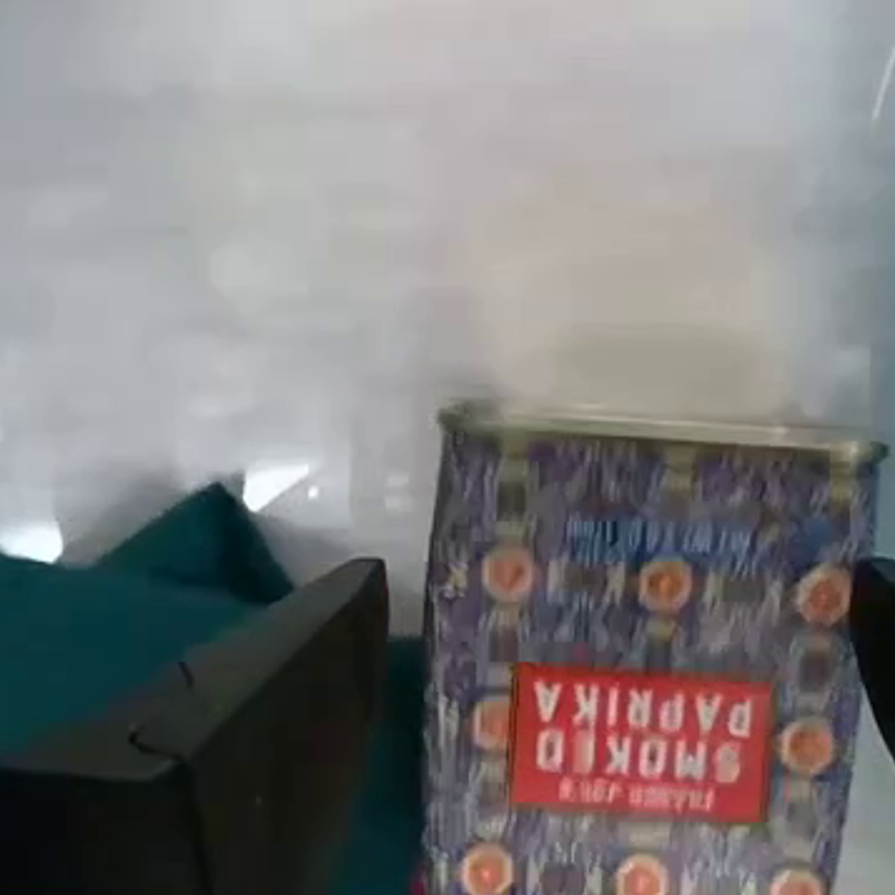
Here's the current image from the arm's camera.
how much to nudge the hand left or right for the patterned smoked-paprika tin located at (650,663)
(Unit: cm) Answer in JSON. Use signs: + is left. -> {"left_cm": -0.3}
